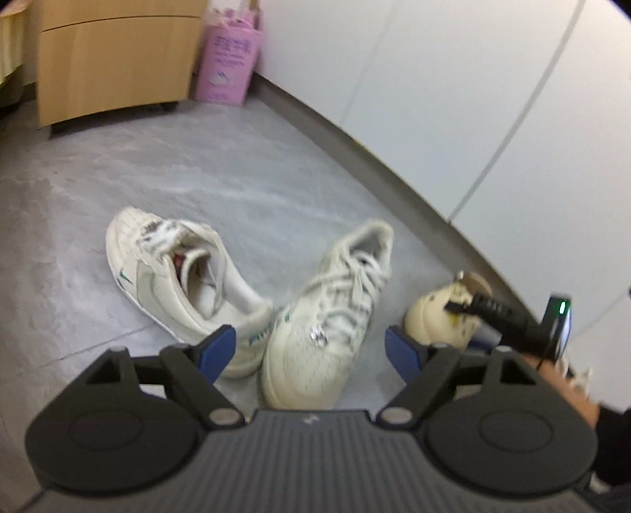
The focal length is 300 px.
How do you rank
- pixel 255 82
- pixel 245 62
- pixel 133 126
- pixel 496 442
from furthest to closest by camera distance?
1. pixel 255 82
2. pixel 245 62
3. pixel 133 126
4. pixel 496 442

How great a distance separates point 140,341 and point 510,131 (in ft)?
2.075

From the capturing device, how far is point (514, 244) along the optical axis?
442 millimetres

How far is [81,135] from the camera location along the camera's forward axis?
0.477 metres

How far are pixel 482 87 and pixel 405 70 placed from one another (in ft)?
0.551

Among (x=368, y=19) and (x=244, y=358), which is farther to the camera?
(x=368, y=19)

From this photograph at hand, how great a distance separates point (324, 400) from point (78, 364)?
0.277 metres

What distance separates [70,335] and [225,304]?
20.1 cm

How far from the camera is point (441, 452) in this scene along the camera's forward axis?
0.147 feet

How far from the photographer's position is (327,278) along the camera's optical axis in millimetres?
330

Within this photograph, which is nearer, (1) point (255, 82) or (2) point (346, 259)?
(2) point (346, 259)

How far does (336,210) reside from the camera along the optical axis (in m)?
0.583

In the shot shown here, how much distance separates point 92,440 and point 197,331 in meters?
0.220

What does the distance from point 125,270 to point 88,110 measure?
49.1 centimetres

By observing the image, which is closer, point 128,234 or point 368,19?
point 128,234

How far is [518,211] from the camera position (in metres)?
0.418

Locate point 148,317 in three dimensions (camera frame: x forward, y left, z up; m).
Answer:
(0.308, 0.196, -0.067)

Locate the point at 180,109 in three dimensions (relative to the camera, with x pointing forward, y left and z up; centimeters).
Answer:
(67.7, 36.7, 42.5)

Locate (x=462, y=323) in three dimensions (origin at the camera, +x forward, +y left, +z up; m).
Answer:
(0.336, -0.194, -0.080)

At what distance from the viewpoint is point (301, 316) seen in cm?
32.0

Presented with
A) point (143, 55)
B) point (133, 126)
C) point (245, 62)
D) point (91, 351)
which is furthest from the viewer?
point (245, 62)

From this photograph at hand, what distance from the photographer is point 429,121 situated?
0.491 meters

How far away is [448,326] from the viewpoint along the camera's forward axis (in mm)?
340
